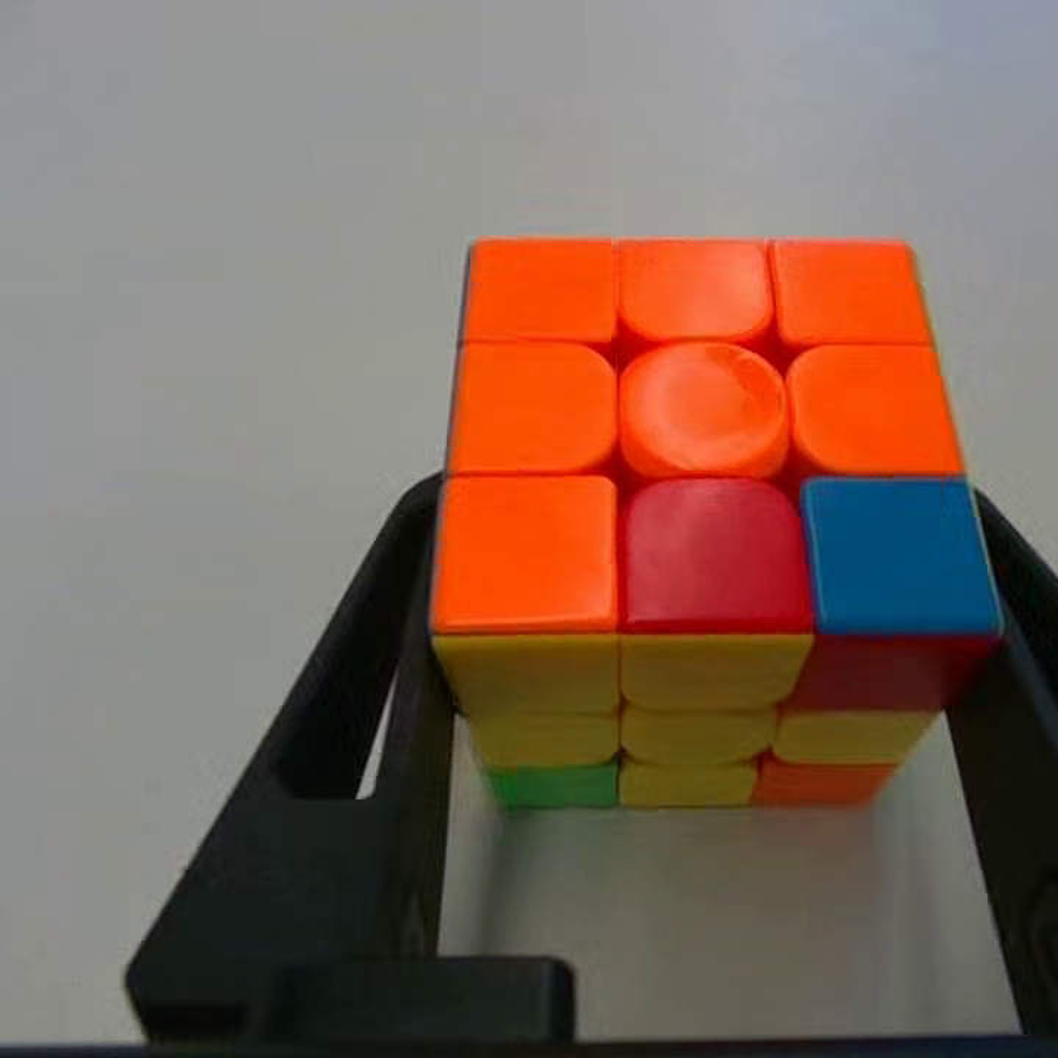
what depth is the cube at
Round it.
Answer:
11 centimetres
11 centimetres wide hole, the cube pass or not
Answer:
Yep
